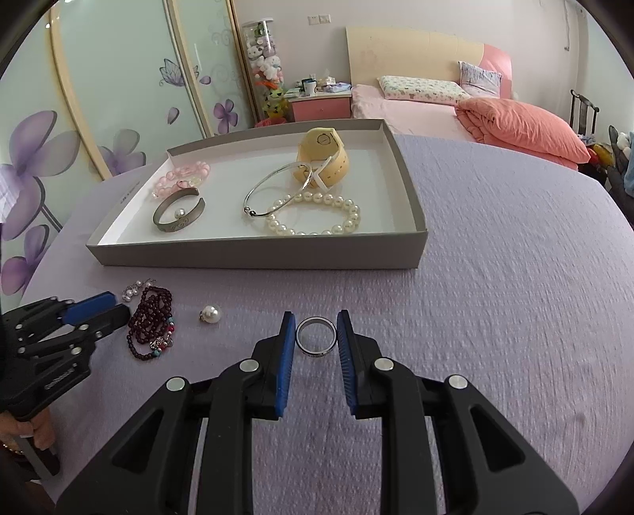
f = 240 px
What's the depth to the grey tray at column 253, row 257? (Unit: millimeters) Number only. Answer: 160
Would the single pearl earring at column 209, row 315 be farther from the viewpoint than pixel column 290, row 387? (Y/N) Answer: Y
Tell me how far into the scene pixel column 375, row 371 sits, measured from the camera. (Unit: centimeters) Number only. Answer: 7.0
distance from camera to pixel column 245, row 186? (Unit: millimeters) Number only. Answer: 247
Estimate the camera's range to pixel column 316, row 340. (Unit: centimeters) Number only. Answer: 13.5
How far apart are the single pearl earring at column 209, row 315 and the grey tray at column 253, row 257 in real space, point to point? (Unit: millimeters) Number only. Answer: 49
